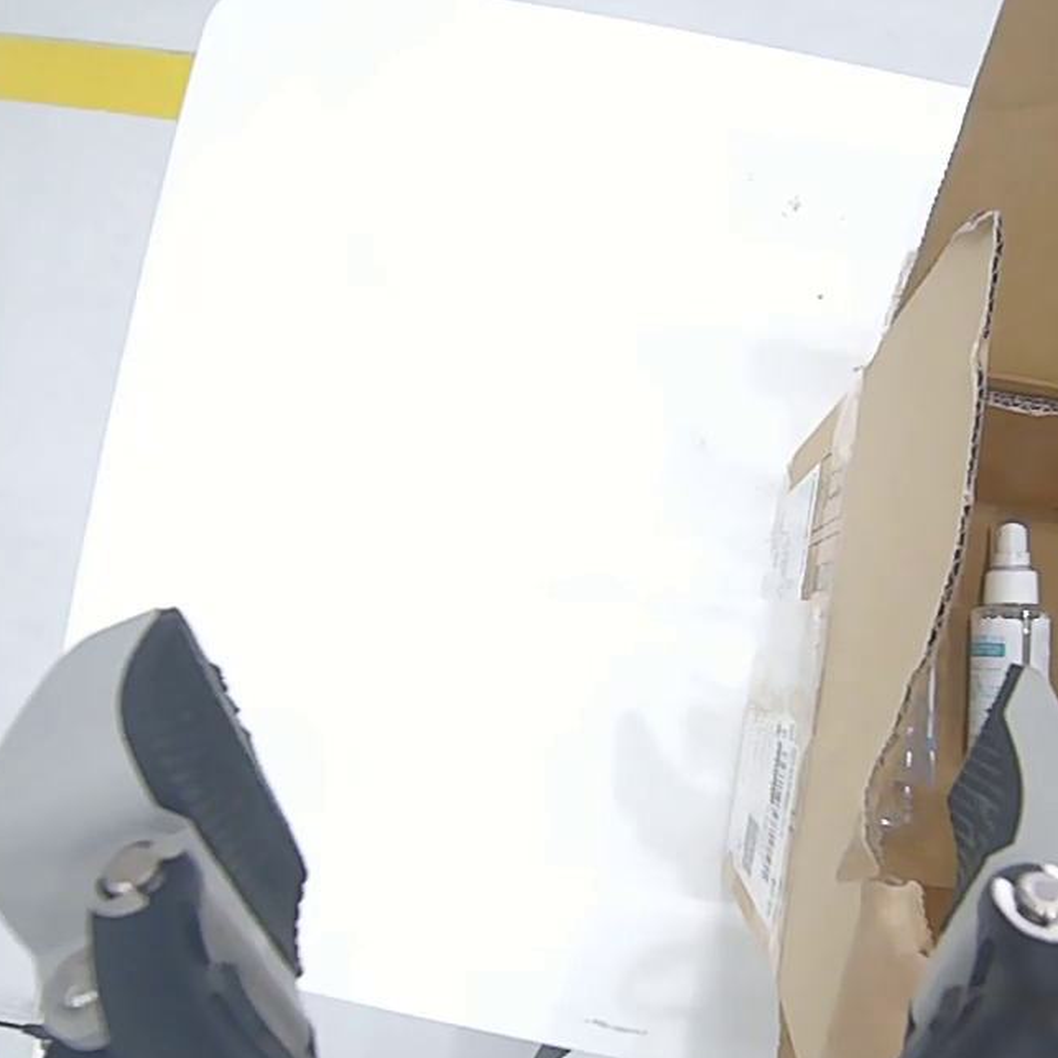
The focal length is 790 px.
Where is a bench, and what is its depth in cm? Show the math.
Location: (440, 502)
Opposite edges: (387, 1010), (584, 15)
Size in pixels = √((584 - 387)² + (1010 - 15)²) = 1014 px
True size ≈ 59.3 cm
Distance = focal length × true size / size in pixels = 790 × 59.3 / 1014 = 46.2 cm
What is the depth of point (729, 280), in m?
0.448
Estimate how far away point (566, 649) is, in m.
0.449
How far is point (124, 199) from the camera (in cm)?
107.3
